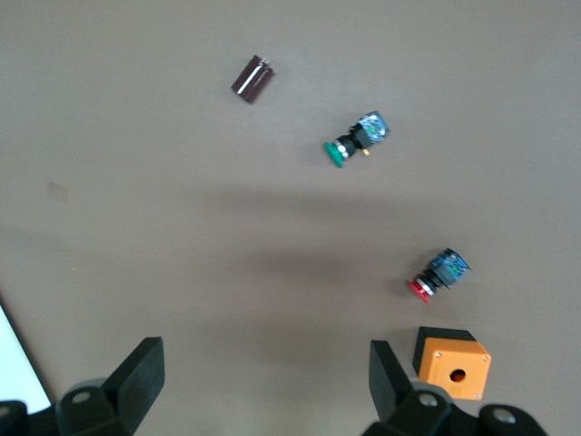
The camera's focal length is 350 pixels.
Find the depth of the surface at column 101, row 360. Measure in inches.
21.9 inches from the camera.
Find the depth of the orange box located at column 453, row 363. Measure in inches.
18.5 inches from the camera.
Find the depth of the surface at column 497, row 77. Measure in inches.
17.4 inches from the camera.
